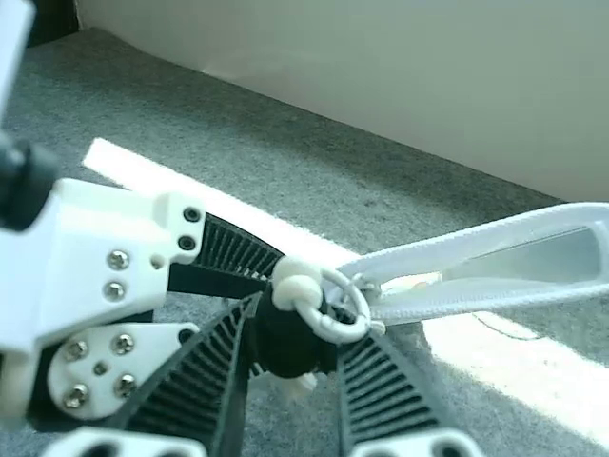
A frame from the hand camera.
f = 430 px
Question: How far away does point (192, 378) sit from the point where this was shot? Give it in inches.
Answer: roughly 3.6 inches

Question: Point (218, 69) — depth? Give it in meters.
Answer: roughly 0.622 meters

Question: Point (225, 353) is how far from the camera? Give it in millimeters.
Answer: roughly 102 millimeters

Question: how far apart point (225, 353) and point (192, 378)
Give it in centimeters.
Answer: roughly 1.1 centimeters

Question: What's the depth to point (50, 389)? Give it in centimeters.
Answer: roughly 10.7 centimeters

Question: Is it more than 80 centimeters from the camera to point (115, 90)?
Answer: nope

